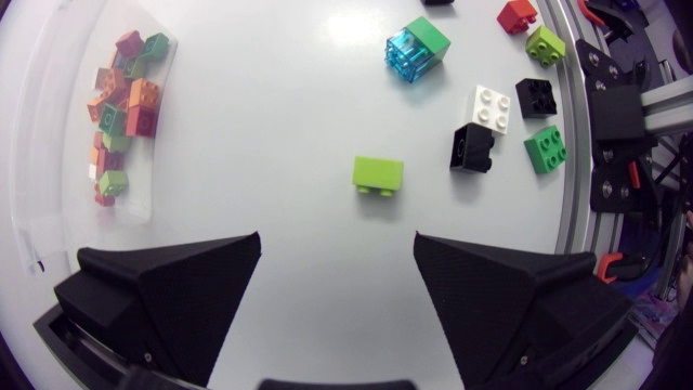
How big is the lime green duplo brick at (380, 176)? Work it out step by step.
Physical span ≈ 3.1 cm
Opposite edges: (353, 173), (401, 179)
Apparent span = √((401 − 353)² + (179 − 173)²) = 48 px
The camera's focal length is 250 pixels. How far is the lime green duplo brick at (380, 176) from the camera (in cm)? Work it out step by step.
Depth = focal length × physical span ÷ apparent span = 250 × 3.1 ÷ 48 = 16.1 cm
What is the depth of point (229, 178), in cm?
20.6
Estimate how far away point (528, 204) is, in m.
0.165
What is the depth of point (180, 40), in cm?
22.1
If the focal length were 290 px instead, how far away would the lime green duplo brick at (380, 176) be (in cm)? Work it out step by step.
Depth = focal length × physical span ÷ apparent span = 290 × 3.1 ÷ 48 = 18.7 cm
